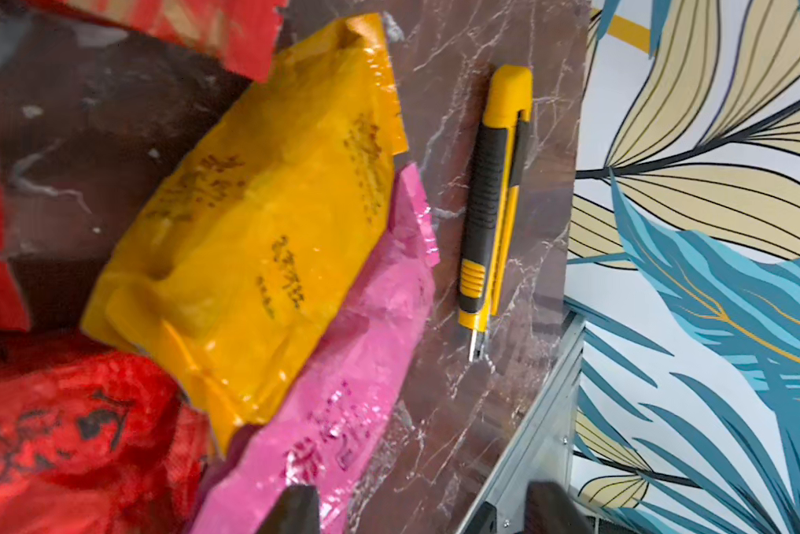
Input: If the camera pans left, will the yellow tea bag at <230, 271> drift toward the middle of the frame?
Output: yes
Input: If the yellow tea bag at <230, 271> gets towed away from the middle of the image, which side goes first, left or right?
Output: left
